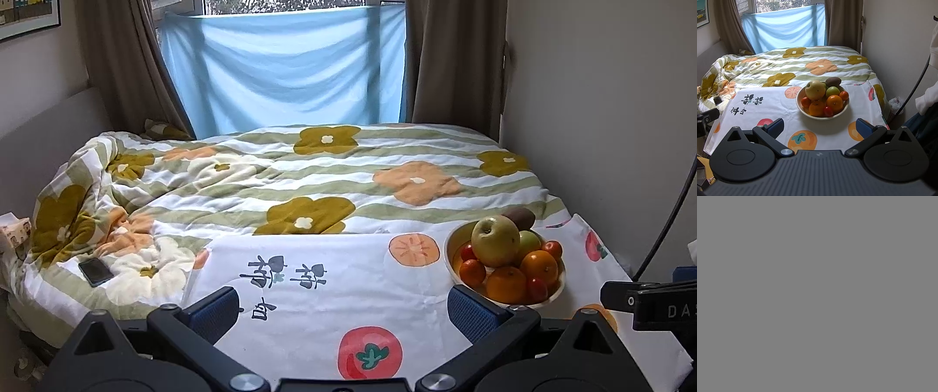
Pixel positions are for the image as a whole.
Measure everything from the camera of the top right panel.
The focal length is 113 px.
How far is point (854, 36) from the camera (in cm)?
141.2
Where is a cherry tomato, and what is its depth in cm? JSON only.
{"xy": [828, 111], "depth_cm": 36.2}
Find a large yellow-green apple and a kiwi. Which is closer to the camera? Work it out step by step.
Large yellow-green apple: at (815, 90), depth ≈ 37.8 cm
Kiwi: at (833, 81), depth ≈ 45.1 cm
Depths: 37.8 < 45.1
Closer: large yellow-green apple
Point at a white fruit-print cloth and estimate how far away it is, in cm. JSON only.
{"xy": [769, 108], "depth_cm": 43.3}
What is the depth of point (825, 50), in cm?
126.3
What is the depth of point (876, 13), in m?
0.86
